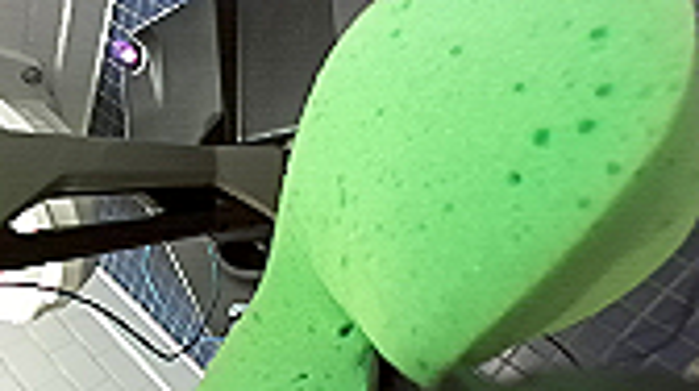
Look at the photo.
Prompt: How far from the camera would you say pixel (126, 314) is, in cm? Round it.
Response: ~113 cm

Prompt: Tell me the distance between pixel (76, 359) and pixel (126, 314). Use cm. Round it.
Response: ~18 cm

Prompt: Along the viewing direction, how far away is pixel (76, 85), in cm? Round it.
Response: ~108 cm

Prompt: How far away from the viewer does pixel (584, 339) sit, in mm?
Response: ~642 mm

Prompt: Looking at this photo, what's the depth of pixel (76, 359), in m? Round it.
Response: ~0.98 m

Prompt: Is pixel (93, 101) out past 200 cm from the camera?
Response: no

